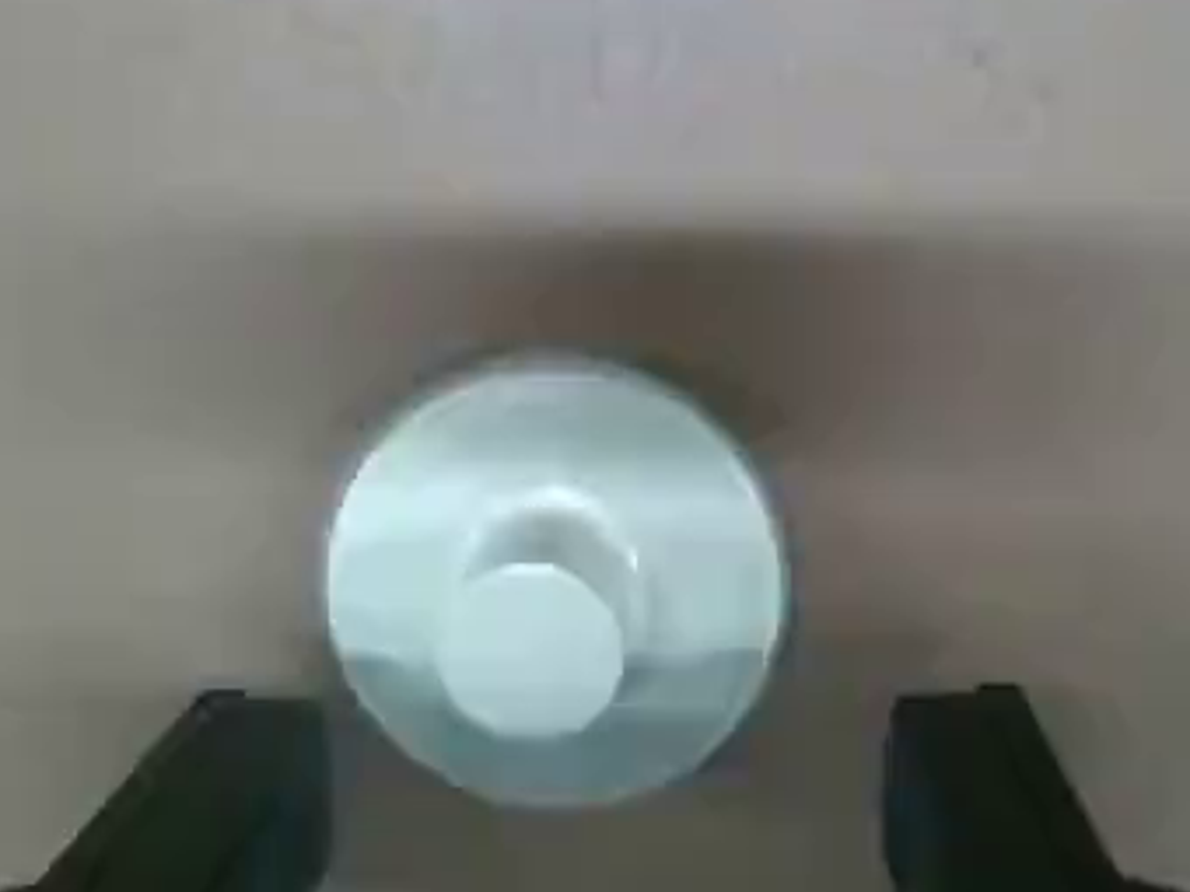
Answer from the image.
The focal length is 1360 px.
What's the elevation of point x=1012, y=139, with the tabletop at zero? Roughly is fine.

0 cm

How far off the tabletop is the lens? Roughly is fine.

18 cm

